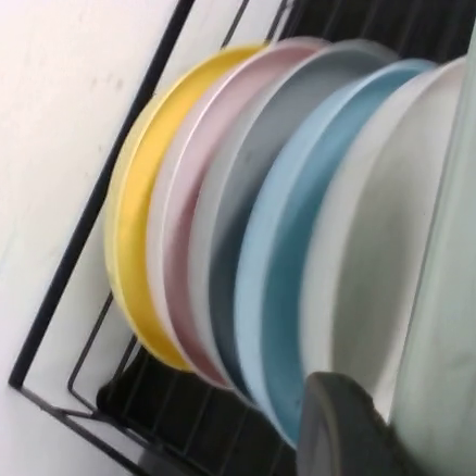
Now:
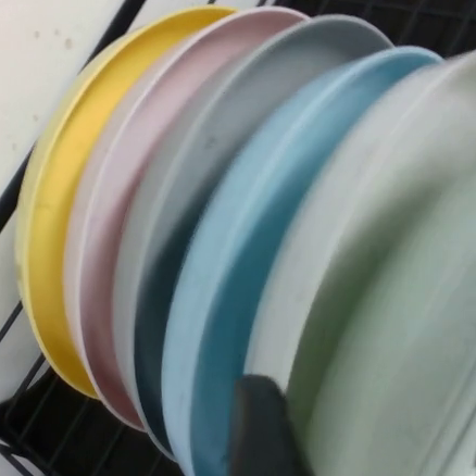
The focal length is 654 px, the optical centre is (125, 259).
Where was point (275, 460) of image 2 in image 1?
on the gripper
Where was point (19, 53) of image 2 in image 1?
[82, 99]
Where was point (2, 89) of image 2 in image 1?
[73, 130]
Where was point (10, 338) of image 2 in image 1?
[102, 332]
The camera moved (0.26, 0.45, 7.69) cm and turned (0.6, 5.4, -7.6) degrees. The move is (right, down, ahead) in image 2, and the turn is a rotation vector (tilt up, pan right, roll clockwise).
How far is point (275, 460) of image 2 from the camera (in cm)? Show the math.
Same point in image 1: it moves with the camera, so can't triangulate
Estimated depth ~ 8.4 cm
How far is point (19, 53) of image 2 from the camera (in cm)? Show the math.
Same point in image 1: (82, 99)
Lens distortion: small
Corrected for the turn = (82, 99) rotated by (-0.6, -5.4, 7.6) degrees = (41, 96)
Disparity in y = 96 - 53 = 43 px
Pixels from centre = 96 - 259 = -163 px
Depth = (focal length * move down - pixels from centre * move ahead) / disparity = (654 * 0.45 - (-163) * 7.69) / 43 = (294.3 - (-1253.47)) / 43 = 1547.77 / 43 = 36.0 cm
